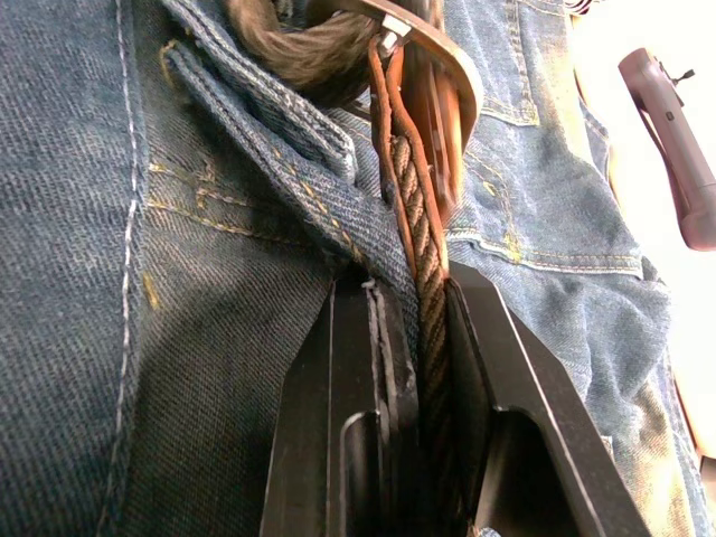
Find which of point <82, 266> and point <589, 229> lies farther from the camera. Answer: Point <589, 229>.
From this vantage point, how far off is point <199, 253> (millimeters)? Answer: 93 mm.
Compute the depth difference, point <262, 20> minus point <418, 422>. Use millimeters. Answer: 29 mm.
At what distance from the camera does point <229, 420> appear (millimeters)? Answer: 85 mm.
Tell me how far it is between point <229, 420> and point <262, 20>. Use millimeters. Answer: 86 mm.
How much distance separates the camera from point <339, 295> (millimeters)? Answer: 75 mm.
